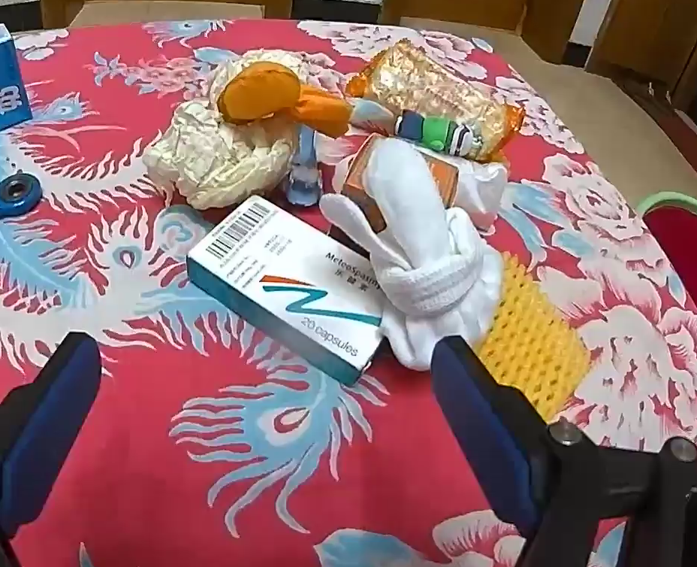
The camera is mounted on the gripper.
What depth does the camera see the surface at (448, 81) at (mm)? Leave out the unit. 258
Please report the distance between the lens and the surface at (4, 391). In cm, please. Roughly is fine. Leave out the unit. 15
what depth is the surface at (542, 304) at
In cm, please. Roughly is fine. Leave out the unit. 21
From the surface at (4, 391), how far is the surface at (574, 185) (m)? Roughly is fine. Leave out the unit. 0.37
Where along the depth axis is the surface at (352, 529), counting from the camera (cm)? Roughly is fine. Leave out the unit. 16
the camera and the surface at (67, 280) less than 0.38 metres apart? Yes
